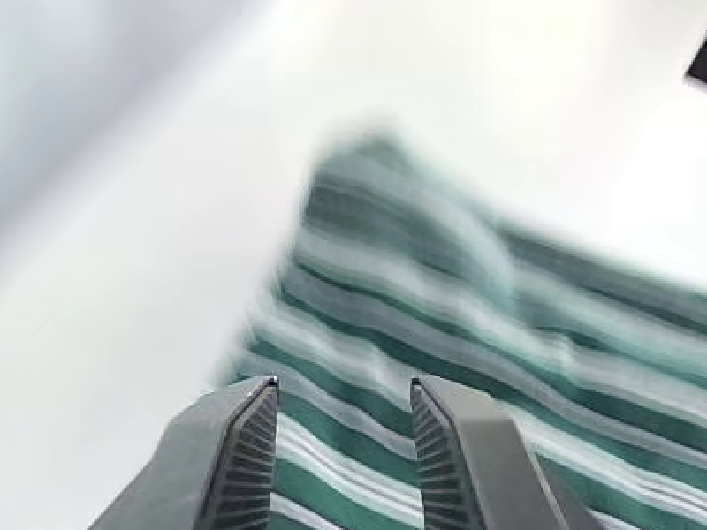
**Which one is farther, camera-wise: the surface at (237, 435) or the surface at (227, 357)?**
surface at (227, 357)

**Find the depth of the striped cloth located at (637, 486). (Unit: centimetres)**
18.4

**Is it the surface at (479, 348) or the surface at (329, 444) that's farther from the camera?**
surface at (479, 348)

